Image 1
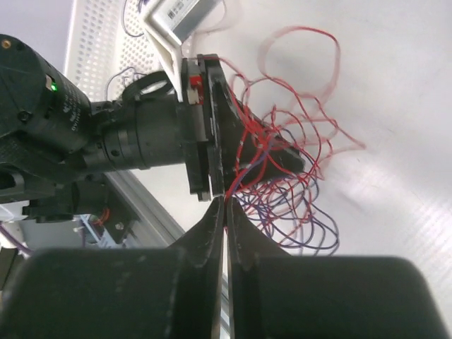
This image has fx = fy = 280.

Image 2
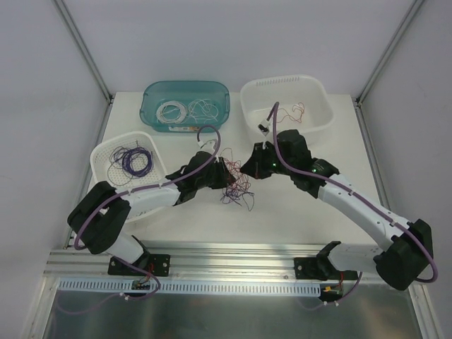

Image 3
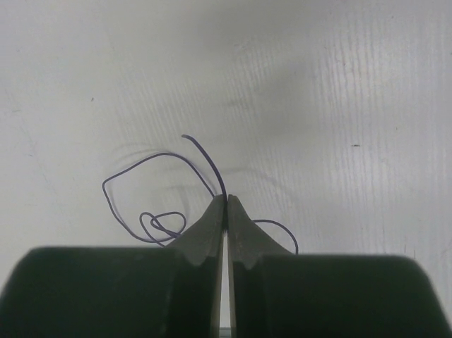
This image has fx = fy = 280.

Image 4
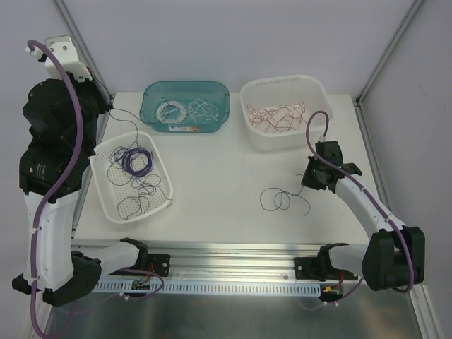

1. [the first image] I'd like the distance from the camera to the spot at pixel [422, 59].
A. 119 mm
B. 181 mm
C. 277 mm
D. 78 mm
C. 277 mm
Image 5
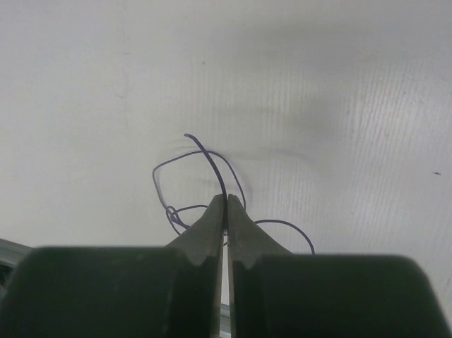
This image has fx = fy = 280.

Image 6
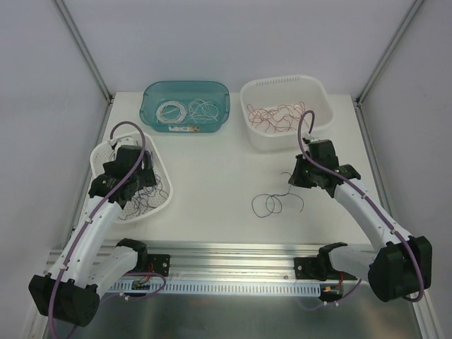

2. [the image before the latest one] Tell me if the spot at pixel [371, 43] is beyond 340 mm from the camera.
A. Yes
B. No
B. No
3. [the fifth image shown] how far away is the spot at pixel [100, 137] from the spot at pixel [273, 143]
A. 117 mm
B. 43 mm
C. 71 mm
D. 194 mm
D. 194 mm
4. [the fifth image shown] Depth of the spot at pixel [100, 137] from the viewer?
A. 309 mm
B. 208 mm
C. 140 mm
A. 309 mm
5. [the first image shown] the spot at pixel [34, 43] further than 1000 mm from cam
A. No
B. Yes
A. No
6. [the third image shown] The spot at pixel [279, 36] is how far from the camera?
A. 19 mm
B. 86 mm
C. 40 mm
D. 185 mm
D. 185 mm
